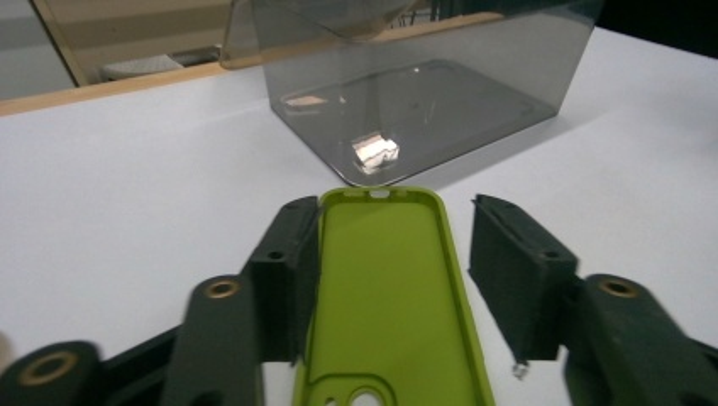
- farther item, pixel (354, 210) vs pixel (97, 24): pixel (97, 24)
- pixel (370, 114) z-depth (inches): 8
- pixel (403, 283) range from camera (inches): 8
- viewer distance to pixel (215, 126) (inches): 12
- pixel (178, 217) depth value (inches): 9
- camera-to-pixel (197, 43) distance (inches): 52
